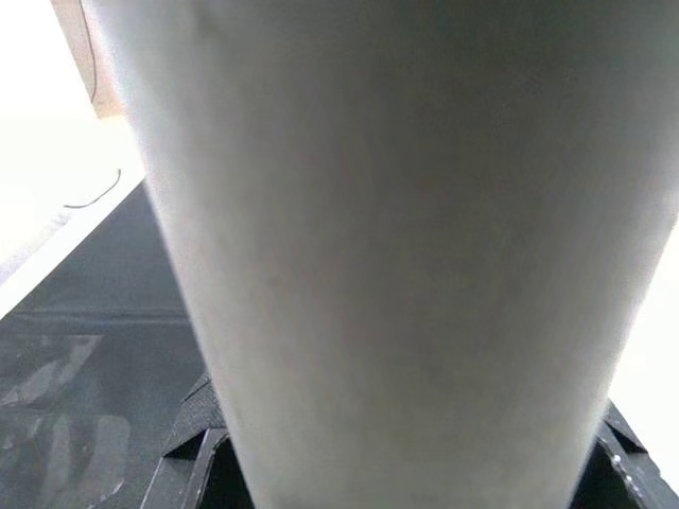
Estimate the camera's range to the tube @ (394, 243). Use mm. 41 millimeters from the camera.
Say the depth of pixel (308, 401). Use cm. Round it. The camera is 5 centimeters from pixel (308, 401).
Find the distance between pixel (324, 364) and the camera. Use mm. About 49 millimeters from the camera.
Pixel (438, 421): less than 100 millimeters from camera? yes
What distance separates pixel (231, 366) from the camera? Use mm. Somewhere near 57 millimeters.
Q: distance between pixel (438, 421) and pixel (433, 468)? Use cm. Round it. They're about 1 centimeter apart.
